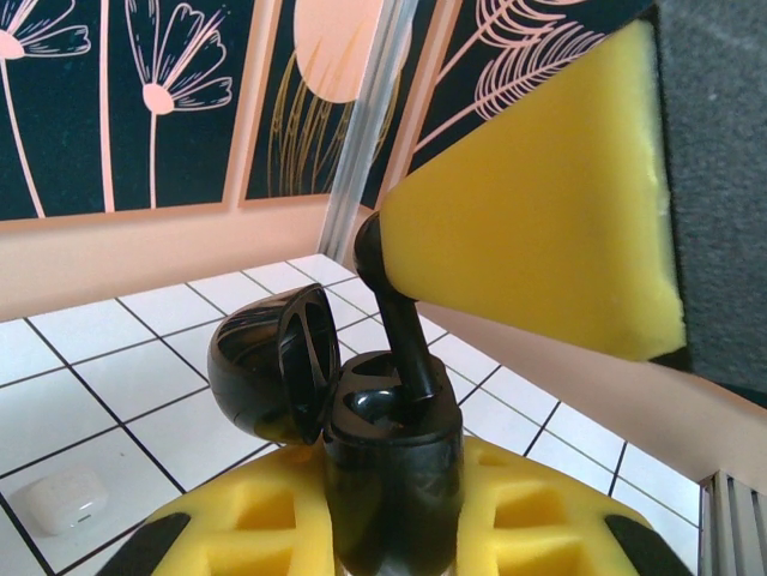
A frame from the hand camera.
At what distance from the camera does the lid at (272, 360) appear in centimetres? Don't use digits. Eight centimetres
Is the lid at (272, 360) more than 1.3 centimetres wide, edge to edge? Yes
